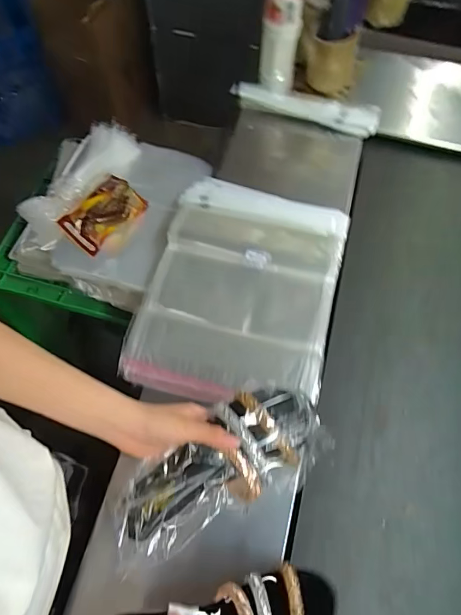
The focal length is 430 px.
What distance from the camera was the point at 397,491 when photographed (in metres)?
0.572

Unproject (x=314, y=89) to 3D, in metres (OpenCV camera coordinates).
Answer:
(0.159, -0.414, 0.824)

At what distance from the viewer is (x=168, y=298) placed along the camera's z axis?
2.180 feet

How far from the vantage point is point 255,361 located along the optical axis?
0.599 meters

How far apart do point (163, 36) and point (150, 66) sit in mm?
154

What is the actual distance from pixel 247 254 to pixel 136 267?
0.184m

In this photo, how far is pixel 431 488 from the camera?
1.882 ft

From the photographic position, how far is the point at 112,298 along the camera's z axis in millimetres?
711

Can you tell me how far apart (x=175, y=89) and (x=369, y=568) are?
5.751 ft

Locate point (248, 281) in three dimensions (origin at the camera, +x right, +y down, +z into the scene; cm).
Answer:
(2.8, -3.9, 66.3)

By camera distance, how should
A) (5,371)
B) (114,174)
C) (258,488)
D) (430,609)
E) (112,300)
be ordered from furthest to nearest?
(114,174), (112,300), (430,609), (258,488), (5,371)

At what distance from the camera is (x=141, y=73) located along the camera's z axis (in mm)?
1731

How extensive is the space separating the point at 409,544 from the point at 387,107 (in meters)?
0.859

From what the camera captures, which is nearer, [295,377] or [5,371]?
[5,371]

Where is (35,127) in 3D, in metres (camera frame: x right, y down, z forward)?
(-0.872, -0.804, 1.936)

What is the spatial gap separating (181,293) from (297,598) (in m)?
0.425

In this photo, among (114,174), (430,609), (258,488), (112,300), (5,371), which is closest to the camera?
(5,371)

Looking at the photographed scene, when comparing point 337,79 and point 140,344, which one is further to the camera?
point 337,79

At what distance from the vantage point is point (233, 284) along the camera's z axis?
663mm

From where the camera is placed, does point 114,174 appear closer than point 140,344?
No

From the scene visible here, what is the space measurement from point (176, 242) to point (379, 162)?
41.3 cm

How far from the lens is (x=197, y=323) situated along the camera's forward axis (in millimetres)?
636

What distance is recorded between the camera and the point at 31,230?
0.771 metres
